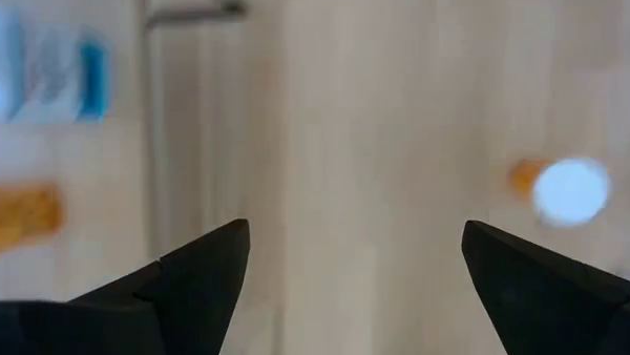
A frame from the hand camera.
Q: How much distance separates the camera from the spot at pixel [152, 284]? Use centimeters.
A: 6.7 centimeters.
Q: How much distance separates the camera from the spot at pixel [99, 28]? Use centimeters.
A: 20.9 centimeters.
Q: How much distance separates the camera from the spot at pixel [15, 295]? Use centimeters.
A: 25.2 centimeters.
